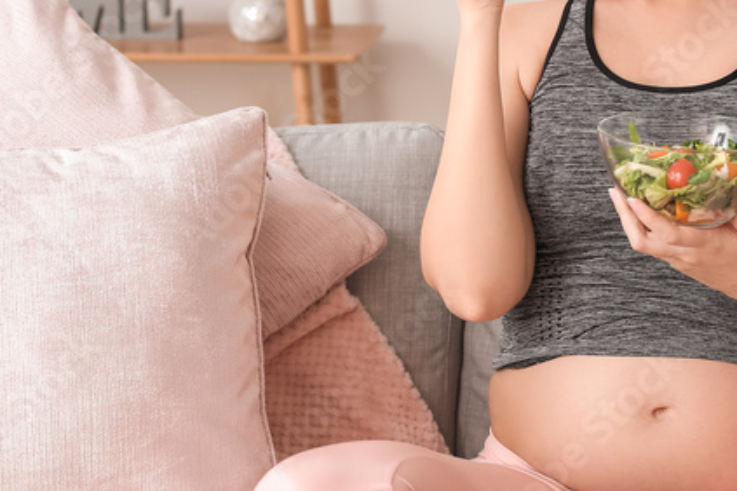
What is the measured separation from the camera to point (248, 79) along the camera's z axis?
3.07m

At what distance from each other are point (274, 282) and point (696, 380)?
0.43 m

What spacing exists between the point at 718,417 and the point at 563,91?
1.17 feet

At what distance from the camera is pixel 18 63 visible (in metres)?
1.69

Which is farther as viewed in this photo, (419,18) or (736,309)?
(419,18)

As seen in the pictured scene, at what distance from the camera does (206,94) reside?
3094mm

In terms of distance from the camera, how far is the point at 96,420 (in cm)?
141

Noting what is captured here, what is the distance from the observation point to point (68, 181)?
1.48m

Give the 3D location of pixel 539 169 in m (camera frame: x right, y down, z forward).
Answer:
(0.17, -0.07, 1.56)

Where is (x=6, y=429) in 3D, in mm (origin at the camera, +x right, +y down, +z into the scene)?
(-311, 157, 1395)

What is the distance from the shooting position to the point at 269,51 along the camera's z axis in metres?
2.74

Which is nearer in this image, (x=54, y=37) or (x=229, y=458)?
(x=229, y=458)

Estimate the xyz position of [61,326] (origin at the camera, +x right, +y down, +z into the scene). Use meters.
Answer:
(-0.27, 0.07, 1.41)

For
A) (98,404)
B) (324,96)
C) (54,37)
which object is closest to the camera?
(98,404)

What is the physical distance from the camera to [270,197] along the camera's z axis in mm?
1652

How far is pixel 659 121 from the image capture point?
1.53 metres

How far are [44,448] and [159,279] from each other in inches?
7.0

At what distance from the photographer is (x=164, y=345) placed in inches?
56.6

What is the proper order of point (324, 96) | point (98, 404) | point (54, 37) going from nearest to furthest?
point (98, 404) < point (54, 37) < point (324, 96)

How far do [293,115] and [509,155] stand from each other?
1.52 m

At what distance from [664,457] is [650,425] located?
0.03 m

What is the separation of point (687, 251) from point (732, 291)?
3.2 inches

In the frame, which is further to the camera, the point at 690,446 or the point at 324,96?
the point at 324,96
